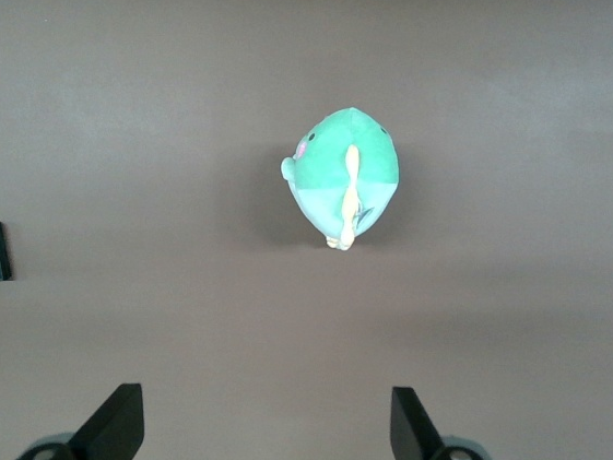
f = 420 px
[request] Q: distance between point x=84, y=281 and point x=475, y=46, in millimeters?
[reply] 613 mm or so.
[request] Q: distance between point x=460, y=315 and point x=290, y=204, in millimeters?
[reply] 284 mm or so.
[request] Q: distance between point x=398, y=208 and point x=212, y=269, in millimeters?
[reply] 268 mm or so.
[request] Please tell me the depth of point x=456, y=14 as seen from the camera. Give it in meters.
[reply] Roughly 0.539 m from the viewpoint.
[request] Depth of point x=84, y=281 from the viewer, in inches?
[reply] It's 23.2 in away.
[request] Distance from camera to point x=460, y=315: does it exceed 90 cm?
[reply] no
